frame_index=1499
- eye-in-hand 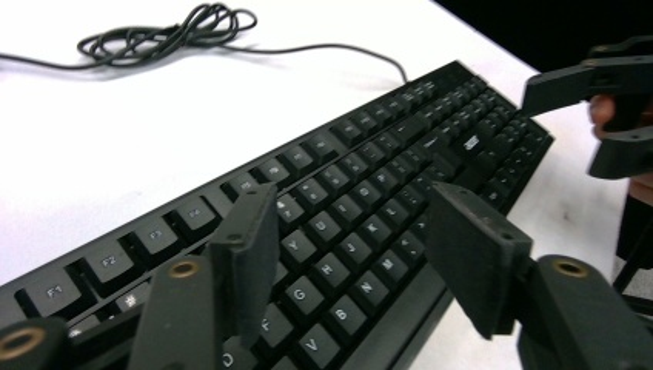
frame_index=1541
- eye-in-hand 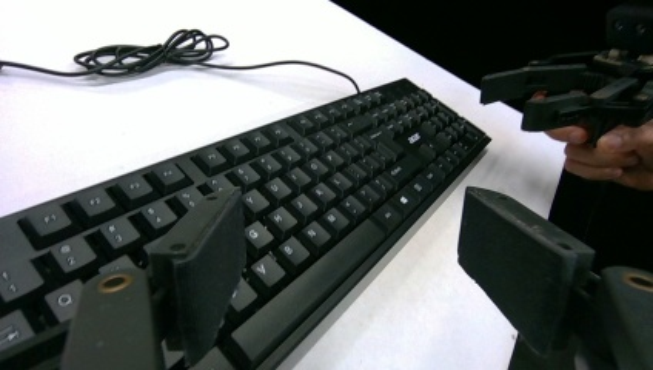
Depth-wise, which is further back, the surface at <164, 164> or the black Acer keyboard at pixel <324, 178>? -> the black Acer keyboard at pixel <324, 178>
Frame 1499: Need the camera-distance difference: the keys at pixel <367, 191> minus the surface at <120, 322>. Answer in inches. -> ~5.2 in
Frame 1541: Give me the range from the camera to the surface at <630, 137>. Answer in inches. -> ~10.1 in
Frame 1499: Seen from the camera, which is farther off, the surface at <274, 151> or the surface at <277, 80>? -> the surface at <277, 80>
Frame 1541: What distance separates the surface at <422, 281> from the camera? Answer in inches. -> ~8.7 in
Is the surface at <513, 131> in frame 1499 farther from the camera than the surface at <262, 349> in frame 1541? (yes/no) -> yes
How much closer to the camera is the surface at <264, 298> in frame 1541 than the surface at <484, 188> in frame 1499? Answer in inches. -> 3.0 in
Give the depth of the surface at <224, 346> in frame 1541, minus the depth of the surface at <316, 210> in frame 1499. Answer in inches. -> -1.6 in
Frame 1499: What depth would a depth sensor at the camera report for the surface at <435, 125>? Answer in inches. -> ~10.5 in
